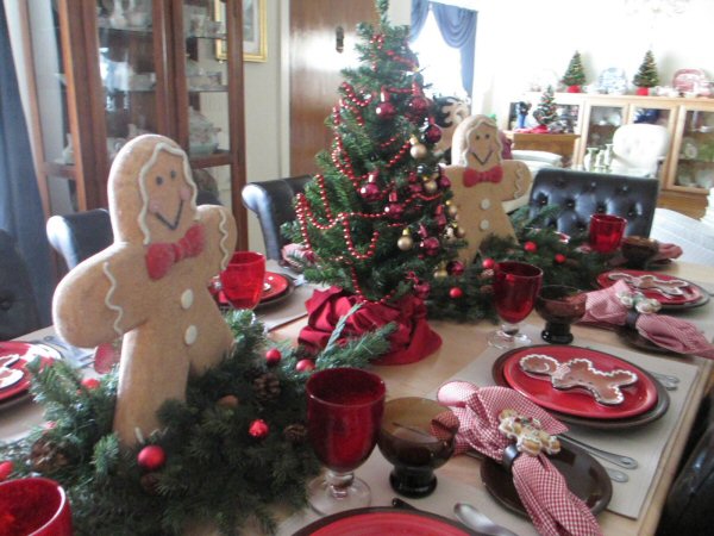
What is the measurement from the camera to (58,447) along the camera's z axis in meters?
0.64

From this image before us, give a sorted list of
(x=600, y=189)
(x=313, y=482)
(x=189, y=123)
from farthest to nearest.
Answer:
(x=189, y=123)
(x=600, y=189)
(x=313, y=482)

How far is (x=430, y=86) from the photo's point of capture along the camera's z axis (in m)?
1.10

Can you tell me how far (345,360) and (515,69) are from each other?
7141mm

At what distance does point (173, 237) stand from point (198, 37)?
2061 millimetres

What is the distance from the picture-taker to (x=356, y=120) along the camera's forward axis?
105 cm

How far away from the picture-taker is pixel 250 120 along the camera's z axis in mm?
3299

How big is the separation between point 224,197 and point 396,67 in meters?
1.85

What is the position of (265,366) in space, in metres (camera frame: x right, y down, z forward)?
(-0.13, 0.14, 0.82)

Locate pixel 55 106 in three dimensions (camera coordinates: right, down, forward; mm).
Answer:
(-1107, -592, 2168)

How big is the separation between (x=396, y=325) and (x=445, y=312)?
0.86 feet

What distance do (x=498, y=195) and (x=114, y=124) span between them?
1.53 metres

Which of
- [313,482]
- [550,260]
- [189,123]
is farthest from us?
[189,123]

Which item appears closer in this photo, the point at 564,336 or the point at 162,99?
the point at 564,336

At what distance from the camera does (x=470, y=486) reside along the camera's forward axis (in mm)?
696

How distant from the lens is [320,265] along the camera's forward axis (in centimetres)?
110

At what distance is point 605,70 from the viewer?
21.9 feet

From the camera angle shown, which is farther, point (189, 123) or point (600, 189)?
point (189, 123)

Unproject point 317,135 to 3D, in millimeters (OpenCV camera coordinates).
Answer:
(-252, -838, 3732)

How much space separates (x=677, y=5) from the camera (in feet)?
17.7

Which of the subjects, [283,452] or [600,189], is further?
[600,189]

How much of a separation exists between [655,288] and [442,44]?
5.59m

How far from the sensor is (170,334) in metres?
0.72
